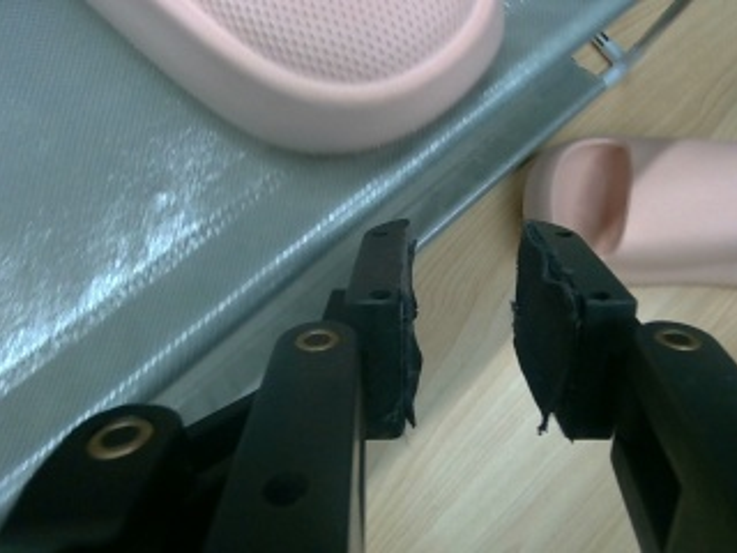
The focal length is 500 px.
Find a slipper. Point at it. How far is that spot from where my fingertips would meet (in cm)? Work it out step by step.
Where the fingertips would meet: at (455, 255), depth ≈ 10.8 cm
Slipper: at (689, 215), depth ≈ 30.3 cm
Forward = object depth − fingertip depth = 30.3 − 10.8 = 19.5 cm
Right of the fingertips ≈ 15.1 cm
Down from the fingertips ≈ -3.3 cm
Straight-line distance = √(forward² + right² + down²) = √(19.5² + 15.1² + (-3.3)²) = 24.9 cm
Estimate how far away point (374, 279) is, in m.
0.09
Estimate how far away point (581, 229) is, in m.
0.34
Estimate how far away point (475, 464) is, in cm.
31.7
